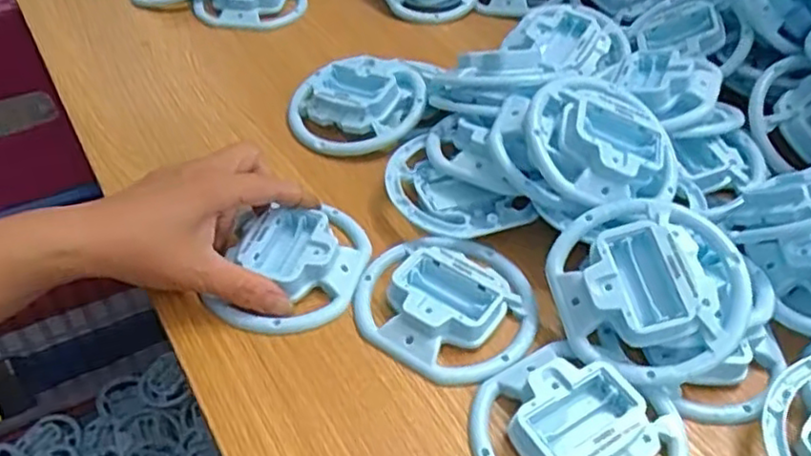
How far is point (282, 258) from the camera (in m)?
0.389
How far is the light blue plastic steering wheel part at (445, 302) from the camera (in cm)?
38.4
